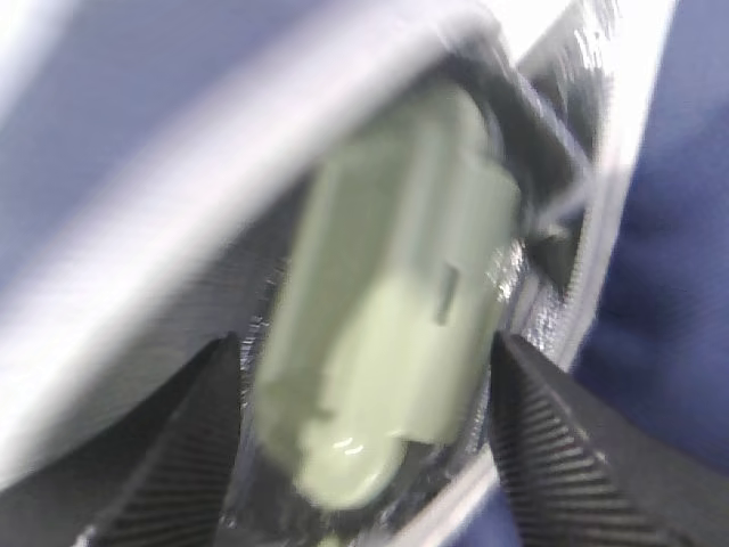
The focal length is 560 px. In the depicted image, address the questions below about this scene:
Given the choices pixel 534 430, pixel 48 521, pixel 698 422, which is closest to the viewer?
pixel 48 521

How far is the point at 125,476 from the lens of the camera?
2.75 inches

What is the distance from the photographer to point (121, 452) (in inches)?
2.96

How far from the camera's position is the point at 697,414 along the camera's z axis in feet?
0.475

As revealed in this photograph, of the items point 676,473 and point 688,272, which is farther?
point 688,272

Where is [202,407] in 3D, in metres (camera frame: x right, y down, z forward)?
(-0.027, 0.026, 0.094)

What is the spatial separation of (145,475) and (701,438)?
135mm

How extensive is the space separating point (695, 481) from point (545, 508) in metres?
0.027

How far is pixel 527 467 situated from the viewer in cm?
9.6

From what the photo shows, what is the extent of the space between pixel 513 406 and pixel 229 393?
0.053 metres

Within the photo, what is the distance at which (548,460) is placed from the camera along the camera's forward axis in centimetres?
8.7

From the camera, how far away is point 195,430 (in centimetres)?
9.1

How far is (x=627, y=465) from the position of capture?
0.072m

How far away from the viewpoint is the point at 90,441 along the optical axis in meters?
0.079

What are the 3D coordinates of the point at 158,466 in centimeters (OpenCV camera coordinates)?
(-2.8, 2.9, 7.5)

